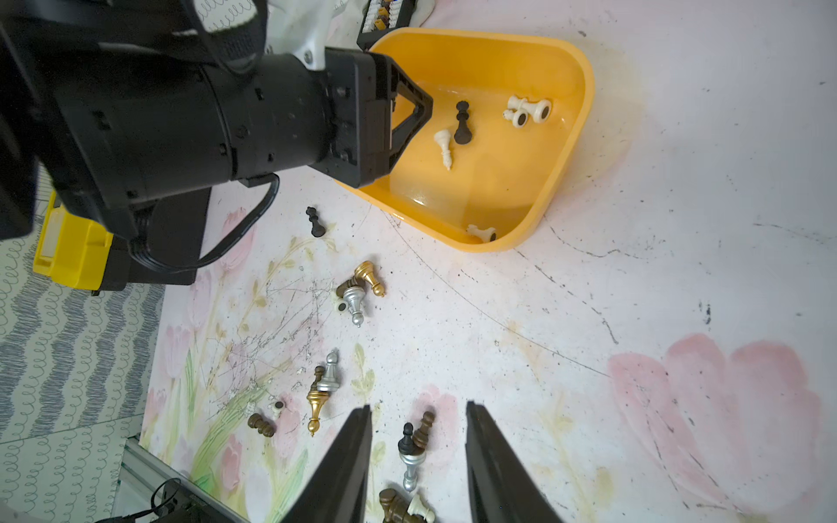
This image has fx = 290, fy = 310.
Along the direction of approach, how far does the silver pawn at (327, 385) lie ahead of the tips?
Roughly 172 mm
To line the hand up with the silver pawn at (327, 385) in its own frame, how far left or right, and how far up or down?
100 mm to the left; 184 mm down
